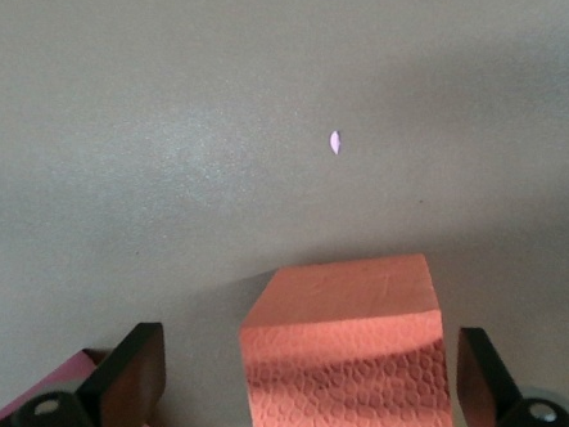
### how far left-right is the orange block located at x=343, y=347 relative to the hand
1.0 centimeters right

